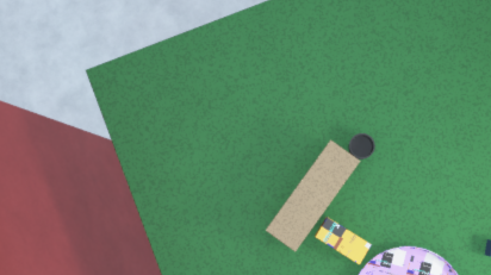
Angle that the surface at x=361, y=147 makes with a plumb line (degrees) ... 90°
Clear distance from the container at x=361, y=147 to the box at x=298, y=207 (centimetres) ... 0.7 centimeters
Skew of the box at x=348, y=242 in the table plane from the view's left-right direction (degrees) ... 33°
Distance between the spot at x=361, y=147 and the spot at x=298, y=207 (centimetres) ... 17.2 centimeters
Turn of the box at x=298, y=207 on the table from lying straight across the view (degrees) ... 54°
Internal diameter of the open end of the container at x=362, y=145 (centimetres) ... 4.2 centimeters
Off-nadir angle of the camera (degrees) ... 10°
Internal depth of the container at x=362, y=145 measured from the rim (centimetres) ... 1.8 centimeters
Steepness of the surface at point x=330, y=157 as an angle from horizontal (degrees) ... 0°
